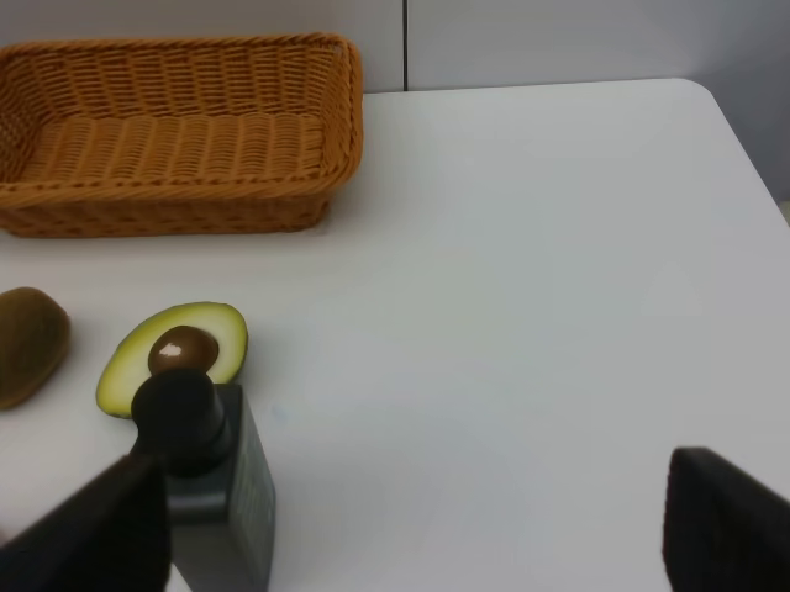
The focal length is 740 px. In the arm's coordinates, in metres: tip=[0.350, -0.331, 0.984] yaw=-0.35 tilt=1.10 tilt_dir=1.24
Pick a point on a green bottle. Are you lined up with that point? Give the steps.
Green bottle: pixel (217, 482)
Going straight down, the gripper lands: below the picture
Error right in the picture ≈ -0.081 m
Error up in the picture ≈ 0.088 m
Picture right, in the arm's axes = (cos(yaw), sin(yaw)) = (cos(-0.35), sin(-0.35)) = (0.939, -0.343)
Picture up, in the arm's axes = (-sin(yaw), cos(yaw)) = (0.343, 0.939)
Move = error right × picture right + error up × picture up = -0.081 × (0.939, -0.343) + 0.088 × (0.343, 0.939) = (-0.046, 0.110) m
Target = tip + move = (0.350, -0.331) + (-0.046, 0.110) = (0.304, -0.221) m
Length of the move = √((-0.046)² + 0.110²) = 0.119 m
Lined up (within 0.02 m)? 0.119 ≥ 0.02, so no
